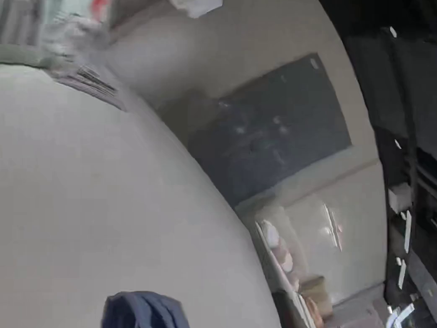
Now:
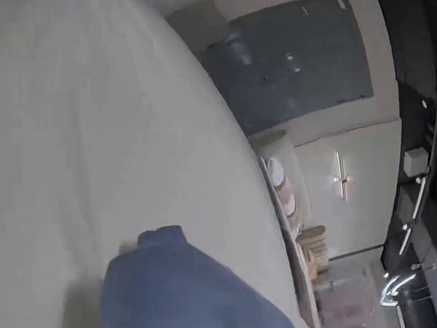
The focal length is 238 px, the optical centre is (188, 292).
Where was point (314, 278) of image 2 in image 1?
[320, 326]
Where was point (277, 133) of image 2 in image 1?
[266, 197]
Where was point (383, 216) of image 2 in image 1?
[379, 255]
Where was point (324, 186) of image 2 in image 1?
[318, 238]
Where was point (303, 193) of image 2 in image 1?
[298, 249]
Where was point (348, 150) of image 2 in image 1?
[335, 201]
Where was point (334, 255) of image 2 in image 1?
[337, 300]
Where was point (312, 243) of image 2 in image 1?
[314, 294]
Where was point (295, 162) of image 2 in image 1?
[287, 222]
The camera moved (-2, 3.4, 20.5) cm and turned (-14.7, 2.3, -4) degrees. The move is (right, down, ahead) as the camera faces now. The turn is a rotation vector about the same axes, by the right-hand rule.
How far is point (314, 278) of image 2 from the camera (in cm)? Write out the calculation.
In image 1: (320, 326)
Lens distortion: too large to triangulate
Depth by eye ≈ 532.2 cm
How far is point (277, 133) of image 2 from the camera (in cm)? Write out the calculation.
In image 1: (266, 197)
Lens distortion: too large to triangulate
Depth by eye ≈ 245.2 cm
